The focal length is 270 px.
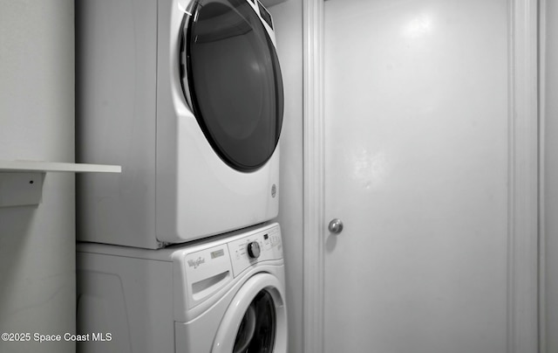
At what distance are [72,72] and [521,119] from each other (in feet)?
4.93

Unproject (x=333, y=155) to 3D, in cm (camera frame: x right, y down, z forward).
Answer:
(27, -10, 130)

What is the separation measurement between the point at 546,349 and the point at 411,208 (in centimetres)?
64

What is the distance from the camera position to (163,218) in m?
0.66

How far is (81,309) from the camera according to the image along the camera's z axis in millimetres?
791

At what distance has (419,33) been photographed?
3.76 ft

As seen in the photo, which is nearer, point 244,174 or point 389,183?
point 244,174

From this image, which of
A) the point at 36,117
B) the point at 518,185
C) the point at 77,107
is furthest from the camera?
the point at 518,185

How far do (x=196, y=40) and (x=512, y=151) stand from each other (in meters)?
1.16

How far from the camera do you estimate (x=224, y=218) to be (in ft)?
2.62

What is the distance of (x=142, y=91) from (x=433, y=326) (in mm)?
1410

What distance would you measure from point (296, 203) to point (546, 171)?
95cm

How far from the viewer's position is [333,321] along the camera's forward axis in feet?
4.26

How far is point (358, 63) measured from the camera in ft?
4.09

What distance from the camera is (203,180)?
72 centimetres

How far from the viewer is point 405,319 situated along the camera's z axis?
1.18 m

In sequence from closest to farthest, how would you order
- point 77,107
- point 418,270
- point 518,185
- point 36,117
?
point 36,117 → point 77,107 → point 518,185 → point 418,270

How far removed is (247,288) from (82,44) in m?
0.91

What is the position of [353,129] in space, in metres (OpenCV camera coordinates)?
(0.35, -0.22, 1.26)

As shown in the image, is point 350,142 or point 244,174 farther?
point 350,142

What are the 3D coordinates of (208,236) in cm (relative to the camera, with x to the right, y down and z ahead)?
(-21, 18, 79)

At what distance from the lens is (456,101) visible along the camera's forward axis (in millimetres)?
1099

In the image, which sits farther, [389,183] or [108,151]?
[389,183]
